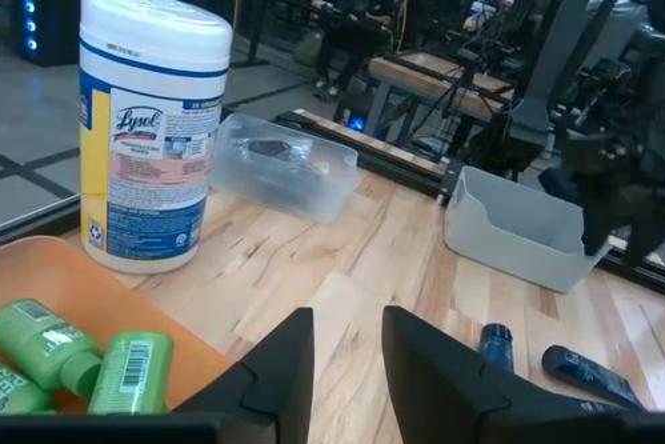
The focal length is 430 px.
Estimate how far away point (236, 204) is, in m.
0.534
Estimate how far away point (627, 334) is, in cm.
53.1
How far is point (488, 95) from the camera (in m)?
1.875
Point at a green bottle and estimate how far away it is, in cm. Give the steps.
Pixel: (137, 358)
Endpoints: (100, 370), (167, 377)
Apparent size = √((167 - 100)² + (377 - 370)²) = 67 px
Real size ≈ 3.6 cm
Depth = focal length × real size / apparent size = 430 × 3.6 / 67 = 23.1 cm
